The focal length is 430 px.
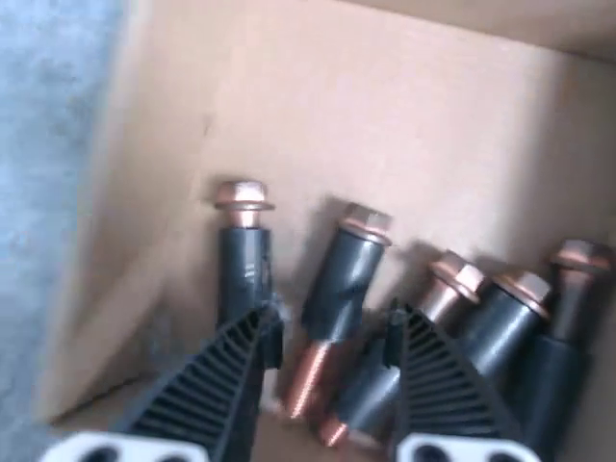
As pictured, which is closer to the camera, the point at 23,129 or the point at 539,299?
the point at 539,299

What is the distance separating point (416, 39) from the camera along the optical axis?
153 mm

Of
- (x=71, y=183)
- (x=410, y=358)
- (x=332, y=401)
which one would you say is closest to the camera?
(x=410, y=358)

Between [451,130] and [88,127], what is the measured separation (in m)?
0.136

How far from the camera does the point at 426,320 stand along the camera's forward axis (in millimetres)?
112

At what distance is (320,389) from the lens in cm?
15.2

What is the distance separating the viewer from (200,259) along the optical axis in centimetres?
16.0

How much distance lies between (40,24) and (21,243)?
87 millimetres

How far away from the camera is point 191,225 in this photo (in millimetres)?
160

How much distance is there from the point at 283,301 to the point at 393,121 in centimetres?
7.5

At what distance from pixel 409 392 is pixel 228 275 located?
0.074 metres

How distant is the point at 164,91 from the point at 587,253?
0.438ft

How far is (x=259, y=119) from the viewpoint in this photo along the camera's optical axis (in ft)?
0.521

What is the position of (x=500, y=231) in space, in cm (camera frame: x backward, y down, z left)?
(-14.9, 0.0, -6.2)

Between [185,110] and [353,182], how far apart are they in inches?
2.40

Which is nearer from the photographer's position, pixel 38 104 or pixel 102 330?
pixel 102 330

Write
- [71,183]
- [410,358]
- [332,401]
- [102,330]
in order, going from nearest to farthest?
[410,358], [102,330], [332,401], [71,183]

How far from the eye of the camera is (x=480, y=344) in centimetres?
13.3

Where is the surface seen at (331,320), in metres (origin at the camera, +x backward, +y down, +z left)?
(-0.141, 0.029, -0.004)

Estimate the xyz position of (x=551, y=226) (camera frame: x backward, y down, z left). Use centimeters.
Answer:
(-14.7, -0.2, -7.8)

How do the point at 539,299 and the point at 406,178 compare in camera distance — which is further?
the point at 406,178

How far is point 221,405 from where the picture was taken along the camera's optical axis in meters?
0.086

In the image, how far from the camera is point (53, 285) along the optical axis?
169mm
